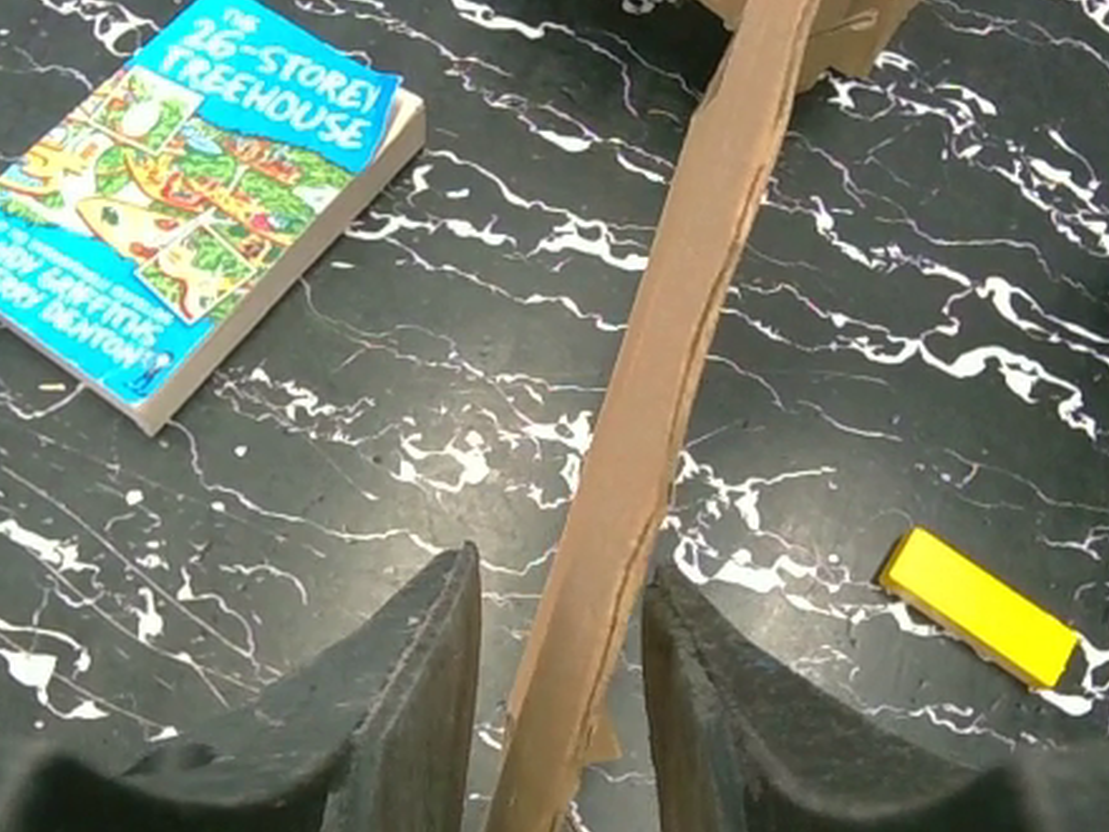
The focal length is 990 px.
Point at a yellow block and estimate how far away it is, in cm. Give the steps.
Position in the image: (959, 593)
Opposite edges: (896, 553), (1062, 667)
Size in the image = √((1062 − 896)² + (667 − 553)²) = 201 px
Physical size ≈ 8.9 cm
Distance = focal length × physical size / size in the image = 990 × 8.9 / 201 = 43.8 cm
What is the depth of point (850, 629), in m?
0.447
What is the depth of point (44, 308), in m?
0.422
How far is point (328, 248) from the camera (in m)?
0.475
